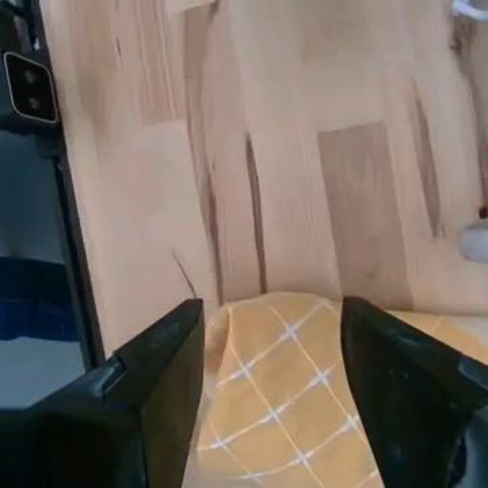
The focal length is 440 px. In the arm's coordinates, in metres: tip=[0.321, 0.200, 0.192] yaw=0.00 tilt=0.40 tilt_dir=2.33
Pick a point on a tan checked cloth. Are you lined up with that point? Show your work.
Tan checked cloth: pixel (281, 438)
Spot straight below the gripper: (332, 249)
Offset right in the picture ≈ -0.020 m
Offset up in the picture ≈ -0.098 m
Picture right, in the arm's axes = (cos(yaw), sin(yaw)) = (cos(0.00), sin(0.00)) = (1.000, 0.000)
Picture up, in the arm's axes = (-sin(yaw), cos(yaw)) = (0.000, 1.000)
Move = offset right × picture right + offset up × picture up = -0.020 × (1.000, 0.000) + (-0.098) × (0.000, 1.000) = (-0.020, -0.098) m
New position = tip + move = (0.321, 0.200) + (-0.020, -0.098) = (0.301, 0.102) m
Length of the move = √((-0.020)² + (-0.098)²) = 0.100 m
Lined up (within 0.02 m)? 0.100 ≥ 0.02, so no
